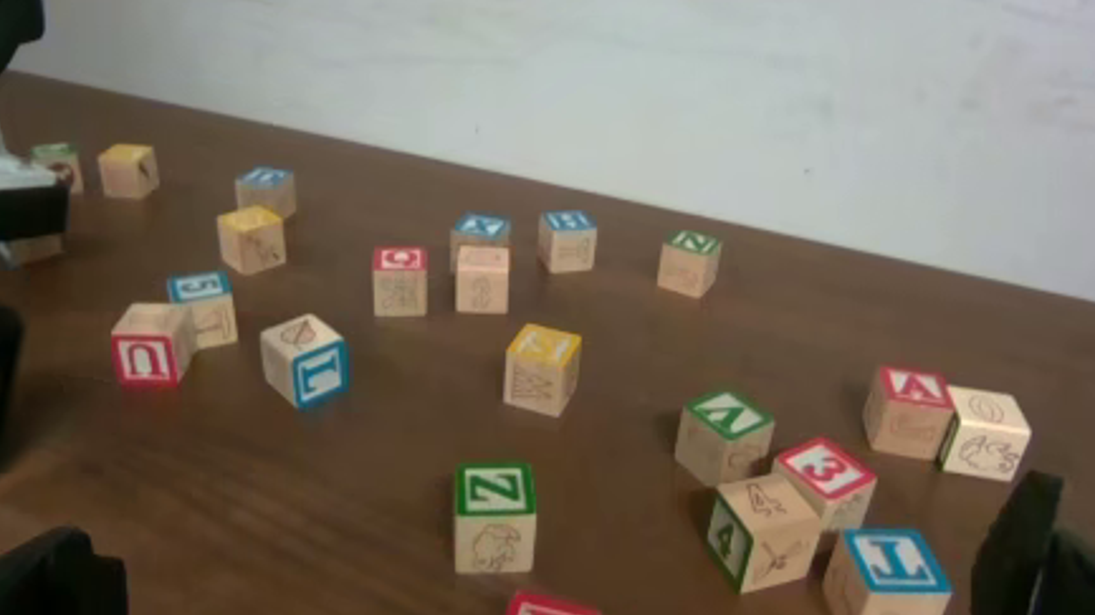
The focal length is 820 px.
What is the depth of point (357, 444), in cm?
38.4
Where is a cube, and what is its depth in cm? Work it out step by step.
Pixel: (888, 588)
Opposite edges: (825, 589), (949, 589)
Apparent span = 949 − 825 = 124 px
Actual span ≈ 4.2 cm
Distance = focal length × actual span / apparent span = 820 × 4.2 / 124 = 27.8 cm
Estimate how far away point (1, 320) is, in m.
0.310
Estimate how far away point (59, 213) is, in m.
0.362
